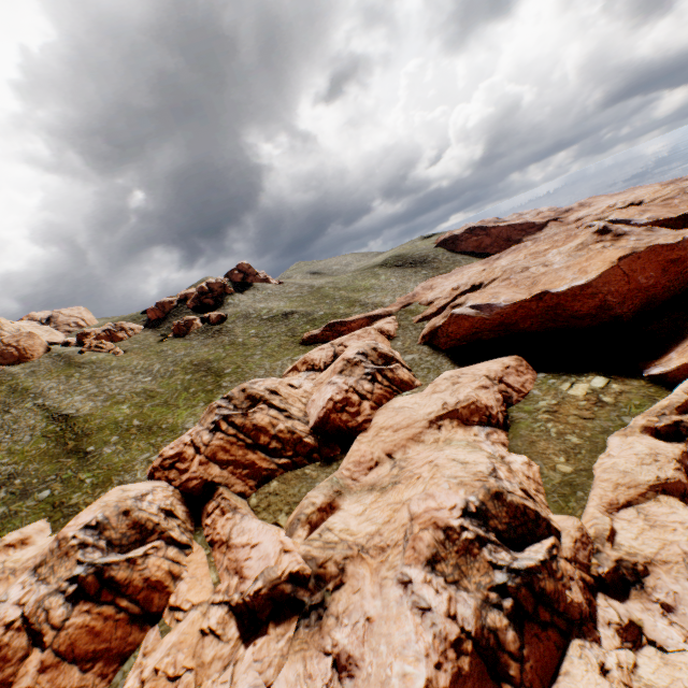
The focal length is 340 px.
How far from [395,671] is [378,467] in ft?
53.5

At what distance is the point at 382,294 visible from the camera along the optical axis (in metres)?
74.8

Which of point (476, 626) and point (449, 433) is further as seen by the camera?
point (449, 433)

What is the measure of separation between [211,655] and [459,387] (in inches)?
1161

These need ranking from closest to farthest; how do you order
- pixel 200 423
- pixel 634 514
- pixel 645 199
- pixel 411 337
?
1. pixel 634 514
2. pixel 200 423
3. pixel 411 337
4. pixel 645 199

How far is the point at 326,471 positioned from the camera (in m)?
34.2

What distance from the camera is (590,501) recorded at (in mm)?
24031

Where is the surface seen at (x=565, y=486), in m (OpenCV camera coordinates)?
(17.40, 11.17, 26.97)

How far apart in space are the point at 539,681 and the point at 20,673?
93.9ft

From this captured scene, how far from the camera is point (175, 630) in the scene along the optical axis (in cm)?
2362

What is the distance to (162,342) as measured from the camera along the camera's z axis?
73188 millimetres

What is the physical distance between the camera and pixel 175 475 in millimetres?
34500

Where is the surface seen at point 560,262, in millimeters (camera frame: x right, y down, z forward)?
(32252, -12084, 51219)

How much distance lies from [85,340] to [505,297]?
82908 millimetres

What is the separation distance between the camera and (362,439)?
3519cm

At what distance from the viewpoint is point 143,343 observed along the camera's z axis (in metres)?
73.6

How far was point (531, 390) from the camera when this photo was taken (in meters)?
37.9

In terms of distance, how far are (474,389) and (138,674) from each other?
110 ft

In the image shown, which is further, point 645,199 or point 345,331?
point 645,199

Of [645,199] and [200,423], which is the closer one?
[200,423]

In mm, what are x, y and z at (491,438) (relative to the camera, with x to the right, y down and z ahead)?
(13683, 8707, 31844)

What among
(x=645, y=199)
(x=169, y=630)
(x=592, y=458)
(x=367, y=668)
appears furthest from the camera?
(x=645, y=199)

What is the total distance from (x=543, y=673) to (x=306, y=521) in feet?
53.9
